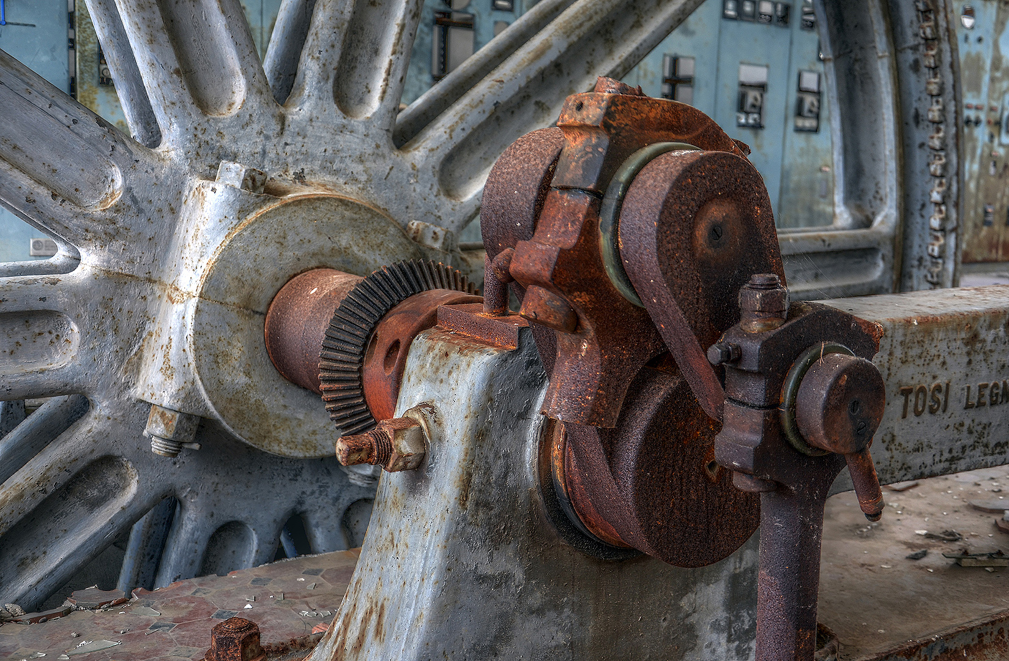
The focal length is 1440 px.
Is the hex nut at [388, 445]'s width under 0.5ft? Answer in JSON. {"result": true}
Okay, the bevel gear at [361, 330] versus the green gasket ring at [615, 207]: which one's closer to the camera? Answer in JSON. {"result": "green gasket ring"}
